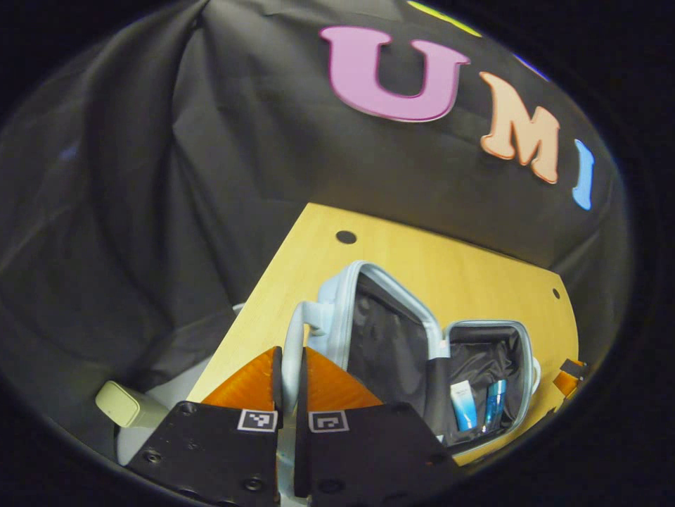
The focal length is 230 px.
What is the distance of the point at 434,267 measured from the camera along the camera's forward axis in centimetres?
51.6

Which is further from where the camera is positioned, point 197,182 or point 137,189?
point 197,182

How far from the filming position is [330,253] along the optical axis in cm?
48.9

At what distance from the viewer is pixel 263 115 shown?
415mm

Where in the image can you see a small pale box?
(121, 405)

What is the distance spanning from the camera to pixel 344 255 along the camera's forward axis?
1.611ft

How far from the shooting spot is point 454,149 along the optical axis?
0.42 m

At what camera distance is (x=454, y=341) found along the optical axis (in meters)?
0.33

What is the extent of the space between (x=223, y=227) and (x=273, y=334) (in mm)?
463

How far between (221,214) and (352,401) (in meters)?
0.66

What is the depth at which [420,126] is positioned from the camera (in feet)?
1.31

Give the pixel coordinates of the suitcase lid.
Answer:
[370,331]

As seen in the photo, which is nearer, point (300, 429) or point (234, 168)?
point (300, 429)

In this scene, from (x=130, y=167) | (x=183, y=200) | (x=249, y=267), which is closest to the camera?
(x=130, y=167)

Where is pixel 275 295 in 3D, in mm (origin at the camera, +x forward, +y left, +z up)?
(373, 105, -83)

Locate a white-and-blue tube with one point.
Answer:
(462, 415)

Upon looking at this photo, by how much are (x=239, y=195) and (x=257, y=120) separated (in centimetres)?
25.2

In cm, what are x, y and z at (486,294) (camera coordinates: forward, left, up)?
(47.5, -39.0, -11.2)

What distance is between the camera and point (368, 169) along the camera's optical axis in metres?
0.51

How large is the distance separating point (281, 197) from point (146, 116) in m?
0.46
